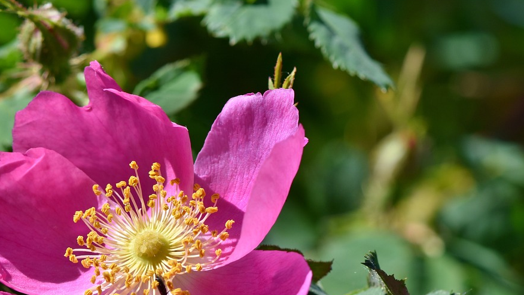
Compute the depth of the flower center in camera coordinates. Round it. Reply in plain English.
From the viewpoint of this photo, the flower center is 16 centimetres away.
